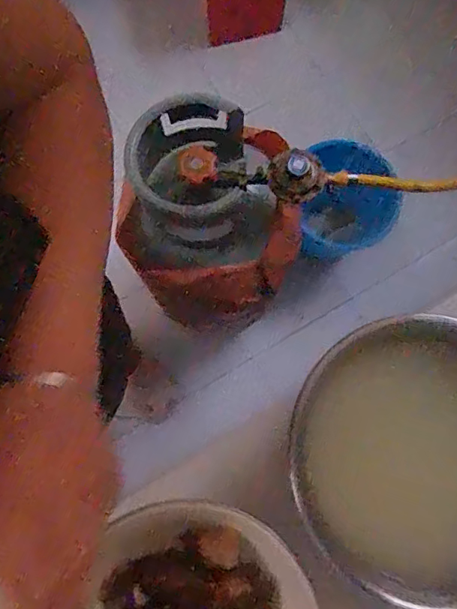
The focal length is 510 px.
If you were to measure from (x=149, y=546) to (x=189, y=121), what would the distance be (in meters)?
0.546

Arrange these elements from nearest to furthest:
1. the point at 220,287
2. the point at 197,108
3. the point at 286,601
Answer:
the point at 286,601
the point at 197,108
the point at 220,287

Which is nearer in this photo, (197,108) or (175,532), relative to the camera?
(175,532)

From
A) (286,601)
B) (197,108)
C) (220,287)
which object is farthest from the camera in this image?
(220,287)

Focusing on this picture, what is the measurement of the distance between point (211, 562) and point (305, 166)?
1.650 feet

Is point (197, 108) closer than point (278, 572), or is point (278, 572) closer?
point (278, 572)

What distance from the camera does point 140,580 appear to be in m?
0.437

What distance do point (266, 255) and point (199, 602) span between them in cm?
47.9

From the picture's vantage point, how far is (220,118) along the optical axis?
70.2cm

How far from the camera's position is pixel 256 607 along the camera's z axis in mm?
425

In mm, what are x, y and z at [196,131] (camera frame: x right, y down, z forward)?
(-46, -261, 729)

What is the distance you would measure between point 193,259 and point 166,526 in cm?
43.5

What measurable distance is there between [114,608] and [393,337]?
12.63 inches

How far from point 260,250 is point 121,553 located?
0.463 meters

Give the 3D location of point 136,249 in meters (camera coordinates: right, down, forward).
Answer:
(-0.143, -0.093, 0.794)

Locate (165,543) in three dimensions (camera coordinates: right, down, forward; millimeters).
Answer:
(-52, 195, 444)

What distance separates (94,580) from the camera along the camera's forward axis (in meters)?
0.440

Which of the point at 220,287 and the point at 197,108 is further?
the point at 220,287

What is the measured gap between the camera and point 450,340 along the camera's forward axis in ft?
1.437

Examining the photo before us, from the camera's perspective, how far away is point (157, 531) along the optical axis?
446 mm

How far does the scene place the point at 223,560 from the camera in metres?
0.437

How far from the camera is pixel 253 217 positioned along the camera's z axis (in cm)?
76.1

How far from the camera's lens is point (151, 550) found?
1.457 feet
